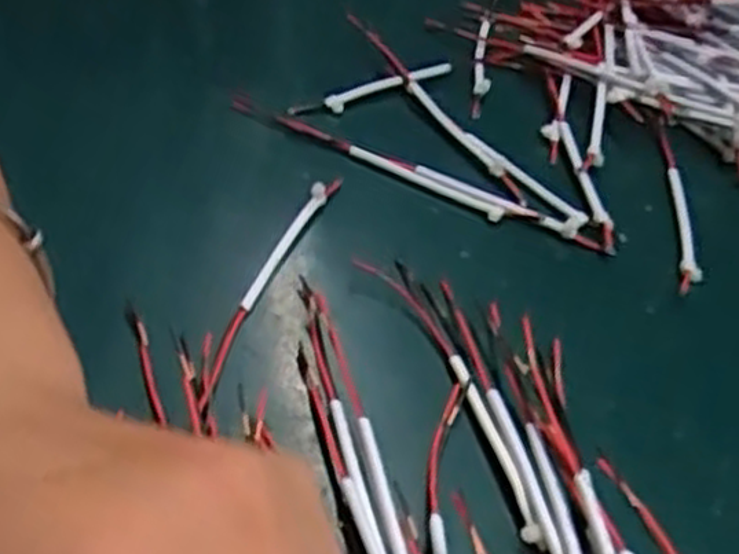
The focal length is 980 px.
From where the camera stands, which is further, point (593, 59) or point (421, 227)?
point (593, 59)

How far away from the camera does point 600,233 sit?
16.67 inches

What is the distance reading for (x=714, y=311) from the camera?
406 mm

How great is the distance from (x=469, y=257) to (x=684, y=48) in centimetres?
19.6

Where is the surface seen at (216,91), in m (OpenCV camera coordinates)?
(-0.075, -0.091, 0.478)

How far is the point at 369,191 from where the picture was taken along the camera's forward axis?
432 mm

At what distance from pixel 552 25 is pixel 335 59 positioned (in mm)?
138

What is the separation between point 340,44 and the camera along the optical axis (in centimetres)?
50.3

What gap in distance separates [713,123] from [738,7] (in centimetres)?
7.4

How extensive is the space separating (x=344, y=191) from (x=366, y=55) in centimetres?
10.5

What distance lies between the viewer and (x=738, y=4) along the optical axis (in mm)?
513

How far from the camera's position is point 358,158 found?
0.444 metres

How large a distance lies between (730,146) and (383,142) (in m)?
0.170

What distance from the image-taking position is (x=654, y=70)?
50.4 centimetres

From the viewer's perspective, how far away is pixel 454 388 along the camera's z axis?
34.6 cm

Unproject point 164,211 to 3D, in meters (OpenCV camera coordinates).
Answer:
(-0.086, -0.028, 0.408)

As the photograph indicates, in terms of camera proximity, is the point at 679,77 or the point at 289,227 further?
the point at 679,77

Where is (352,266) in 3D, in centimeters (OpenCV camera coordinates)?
(-0.6, -0.4, 38.2)

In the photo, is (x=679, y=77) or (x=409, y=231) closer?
(x=409, y=231)

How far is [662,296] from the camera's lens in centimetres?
40.5

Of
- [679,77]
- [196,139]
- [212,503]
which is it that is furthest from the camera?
[679,77]

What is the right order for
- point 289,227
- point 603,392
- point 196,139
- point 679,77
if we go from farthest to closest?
point 679,77 → point 196,139 → point 289,227 → point 603,392

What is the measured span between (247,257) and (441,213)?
88mm
